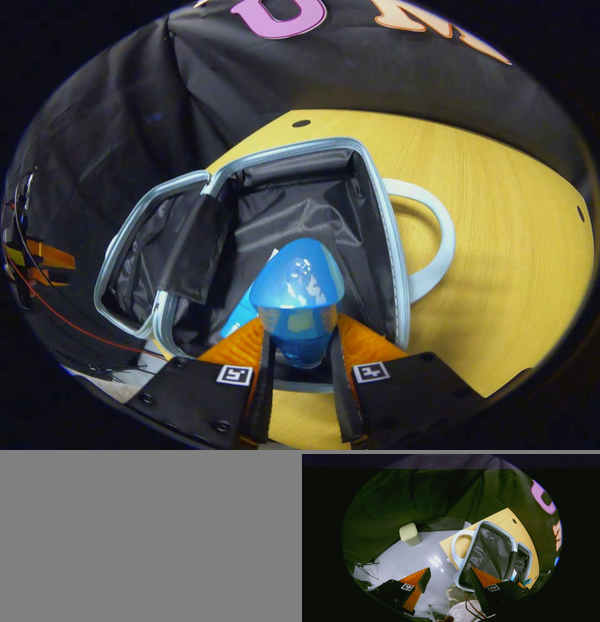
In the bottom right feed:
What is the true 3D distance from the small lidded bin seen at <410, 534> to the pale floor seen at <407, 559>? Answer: 435 millimeters
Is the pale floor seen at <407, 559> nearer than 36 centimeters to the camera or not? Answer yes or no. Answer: no
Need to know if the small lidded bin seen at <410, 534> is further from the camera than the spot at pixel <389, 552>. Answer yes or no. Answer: no
